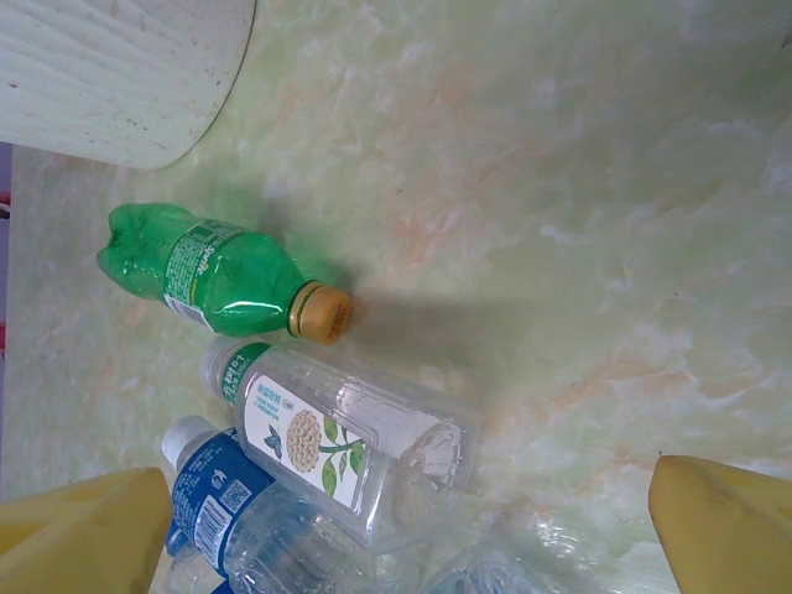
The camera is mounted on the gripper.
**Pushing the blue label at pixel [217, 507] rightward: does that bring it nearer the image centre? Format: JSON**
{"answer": "yes"}

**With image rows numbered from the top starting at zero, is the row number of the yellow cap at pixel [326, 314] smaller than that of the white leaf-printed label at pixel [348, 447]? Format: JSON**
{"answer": "yes"}

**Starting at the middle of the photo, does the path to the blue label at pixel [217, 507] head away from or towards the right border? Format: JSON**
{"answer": "away from"}

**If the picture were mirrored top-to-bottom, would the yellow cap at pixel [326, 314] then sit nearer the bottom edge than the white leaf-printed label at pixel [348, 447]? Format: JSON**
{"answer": "yes"}

